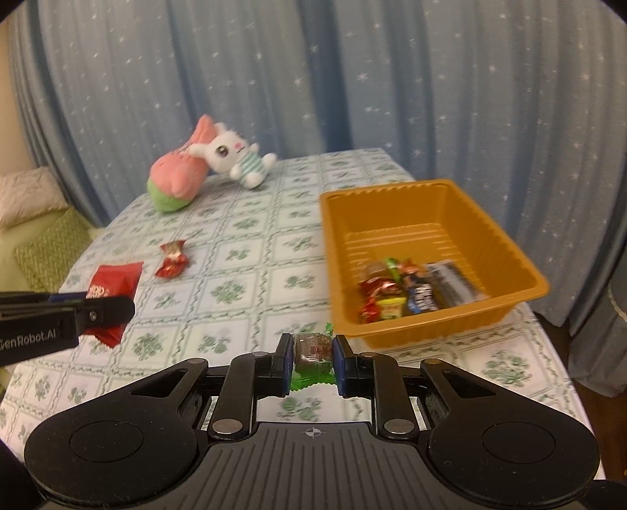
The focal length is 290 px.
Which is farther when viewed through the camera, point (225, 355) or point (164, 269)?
point (164, 269)

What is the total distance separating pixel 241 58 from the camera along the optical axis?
2.395ft

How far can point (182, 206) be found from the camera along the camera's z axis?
2.143 ft

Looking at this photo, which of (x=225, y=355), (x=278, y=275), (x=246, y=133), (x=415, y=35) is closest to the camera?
(x=225, y=355)

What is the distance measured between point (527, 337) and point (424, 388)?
0.270m

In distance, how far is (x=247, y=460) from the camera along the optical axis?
4.7 cm

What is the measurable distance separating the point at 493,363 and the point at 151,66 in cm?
124.0

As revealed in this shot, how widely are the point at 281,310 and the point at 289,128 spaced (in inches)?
25.94

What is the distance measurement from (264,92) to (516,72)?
2.562 feet

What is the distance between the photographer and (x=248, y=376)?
3.16 inches

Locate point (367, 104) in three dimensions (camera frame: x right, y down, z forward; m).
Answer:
(0.165, -0.499, 0.769)

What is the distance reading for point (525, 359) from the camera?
9.31 inches

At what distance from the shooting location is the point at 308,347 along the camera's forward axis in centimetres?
13.4

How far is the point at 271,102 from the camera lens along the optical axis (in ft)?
2.692

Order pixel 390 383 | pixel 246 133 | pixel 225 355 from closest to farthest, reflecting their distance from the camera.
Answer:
pixel 390 383 < pixel 225 355 < pixel 246 133

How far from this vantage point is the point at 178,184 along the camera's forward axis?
0.576 m

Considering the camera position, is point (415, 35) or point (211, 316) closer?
point (211, 316)

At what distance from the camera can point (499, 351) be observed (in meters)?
0.254

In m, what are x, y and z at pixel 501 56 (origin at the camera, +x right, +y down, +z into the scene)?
(0.524, -0.597, 0.519)

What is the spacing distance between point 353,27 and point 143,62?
0.748 m

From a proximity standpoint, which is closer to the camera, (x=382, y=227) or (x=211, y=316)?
(x=211, y=316)

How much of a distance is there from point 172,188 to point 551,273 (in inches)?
55.53

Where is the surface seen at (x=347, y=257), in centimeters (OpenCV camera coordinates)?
(4.8, -2.0, 40.8)
